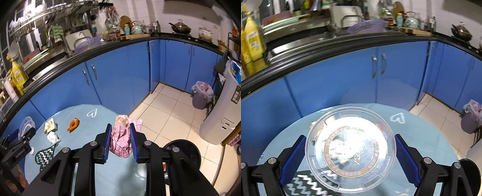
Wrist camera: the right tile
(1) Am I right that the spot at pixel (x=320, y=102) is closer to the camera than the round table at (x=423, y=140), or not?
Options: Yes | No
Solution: No
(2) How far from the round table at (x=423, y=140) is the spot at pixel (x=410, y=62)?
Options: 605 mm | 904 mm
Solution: 605 mm
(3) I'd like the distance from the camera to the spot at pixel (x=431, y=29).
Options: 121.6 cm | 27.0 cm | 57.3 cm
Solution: 121.6 cm
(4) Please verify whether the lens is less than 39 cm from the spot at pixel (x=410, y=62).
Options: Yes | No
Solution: No
